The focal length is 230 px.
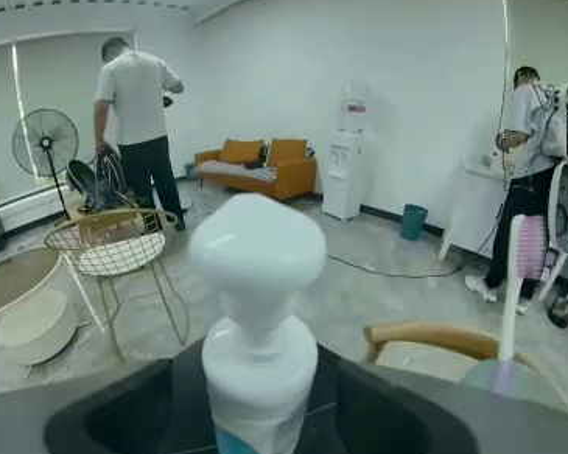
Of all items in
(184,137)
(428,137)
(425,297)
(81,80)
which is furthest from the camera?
(184,137)

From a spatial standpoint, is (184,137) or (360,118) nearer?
(360,118)

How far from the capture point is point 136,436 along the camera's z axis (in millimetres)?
48

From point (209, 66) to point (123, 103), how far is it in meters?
2.66

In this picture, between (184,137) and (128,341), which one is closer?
(128,341)

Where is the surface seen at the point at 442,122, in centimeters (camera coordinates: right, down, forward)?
(143.3, -95.3, 188.2)

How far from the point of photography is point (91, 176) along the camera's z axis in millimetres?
1584

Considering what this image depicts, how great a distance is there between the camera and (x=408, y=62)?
1878 mm

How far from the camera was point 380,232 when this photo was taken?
2.20 m

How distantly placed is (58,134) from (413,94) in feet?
12.26

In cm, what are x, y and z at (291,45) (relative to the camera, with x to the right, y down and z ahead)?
(14.5, -214.6, 246.6)

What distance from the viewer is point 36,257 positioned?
0.89 meters

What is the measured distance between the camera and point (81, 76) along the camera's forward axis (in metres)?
2.28

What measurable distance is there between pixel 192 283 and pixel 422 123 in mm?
2377

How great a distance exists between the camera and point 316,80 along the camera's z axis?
2.46m

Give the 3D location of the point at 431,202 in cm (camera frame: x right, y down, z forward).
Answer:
(143.4, -25.1, 214.2)

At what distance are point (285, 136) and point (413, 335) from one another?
2942 millimetres

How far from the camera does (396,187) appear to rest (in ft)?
7.63

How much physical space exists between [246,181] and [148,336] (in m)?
2.07

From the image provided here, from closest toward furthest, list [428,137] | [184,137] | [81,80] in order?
[428,137]
[81,80]
[184,137]

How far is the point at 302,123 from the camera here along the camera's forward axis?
274.4 cm

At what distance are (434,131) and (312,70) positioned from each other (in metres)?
1.45

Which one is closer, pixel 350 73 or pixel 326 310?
pixel 326 310
